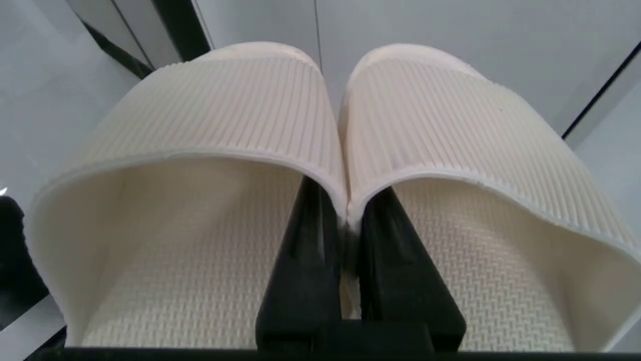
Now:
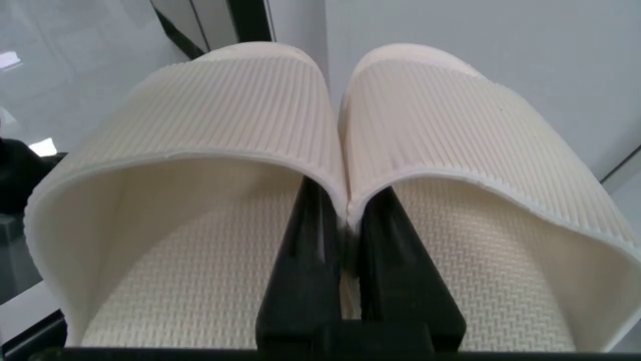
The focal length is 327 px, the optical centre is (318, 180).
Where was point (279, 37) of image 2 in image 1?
[217, 44]
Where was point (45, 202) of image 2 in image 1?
on the gripper
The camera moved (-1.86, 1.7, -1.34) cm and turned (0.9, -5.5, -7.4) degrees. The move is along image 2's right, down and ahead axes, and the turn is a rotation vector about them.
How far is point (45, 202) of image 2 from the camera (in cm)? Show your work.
In image 1: it moves with the camera, so can't triangulate
Depth by eye ≈ 9.9 cm
